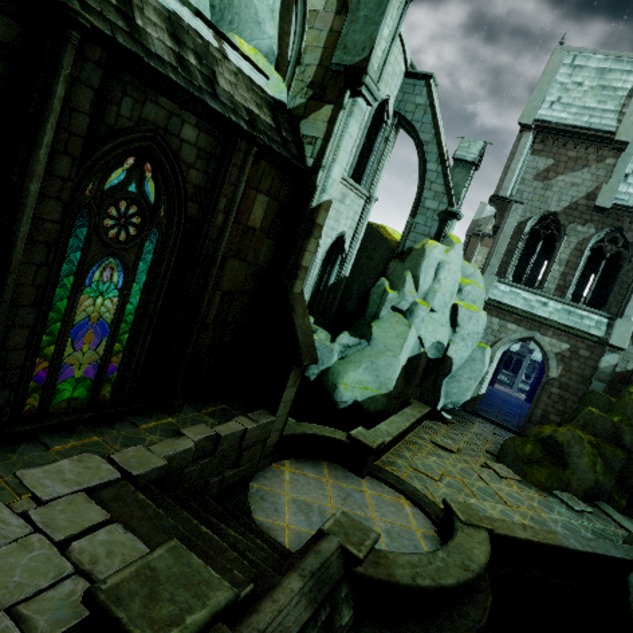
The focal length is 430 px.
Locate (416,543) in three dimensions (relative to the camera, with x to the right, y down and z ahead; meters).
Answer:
(2.38, 5.38, 10.15)

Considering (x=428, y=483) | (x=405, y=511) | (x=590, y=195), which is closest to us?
(x=405, y=511)

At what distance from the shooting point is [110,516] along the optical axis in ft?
18.6

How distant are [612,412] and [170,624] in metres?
21.2

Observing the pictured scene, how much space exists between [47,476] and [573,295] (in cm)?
3419

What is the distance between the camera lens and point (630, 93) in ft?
72.1

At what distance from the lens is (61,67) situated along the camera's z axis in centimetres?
510

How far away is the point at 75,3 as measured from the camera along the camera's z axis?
5.20 meters

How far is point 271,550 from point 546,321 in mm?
19600

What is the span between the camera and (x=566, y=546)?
10.9 m

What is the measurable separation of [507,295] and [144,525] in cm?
2193

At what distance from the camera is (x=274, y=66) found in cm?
1090

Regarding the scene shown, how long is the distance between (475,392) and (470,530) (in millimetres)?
14889

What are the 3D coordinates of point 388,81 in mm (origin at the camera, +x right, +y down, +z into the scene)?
(3436, -11162, 20100)

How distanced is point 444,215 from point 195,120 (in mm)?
15304

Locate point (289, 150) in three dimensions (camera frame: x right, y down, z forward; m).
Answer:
(-0.60, -3.75, 9.70)

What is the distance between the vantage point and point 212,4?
34.4 feet

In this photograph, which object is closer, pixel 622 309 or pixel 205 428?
pixel 205 428

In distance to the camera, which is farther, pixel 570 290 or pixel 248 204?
pixel 570 290

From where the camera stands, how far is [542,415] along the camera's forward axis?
72.7 ft

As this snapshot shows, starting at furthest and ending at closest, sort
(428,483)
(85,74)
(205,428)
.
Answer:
(428,483) > (205,428) > (85,74)

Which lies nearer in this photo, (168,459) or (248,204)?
(168,459)

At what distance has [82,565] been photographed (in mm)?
4870
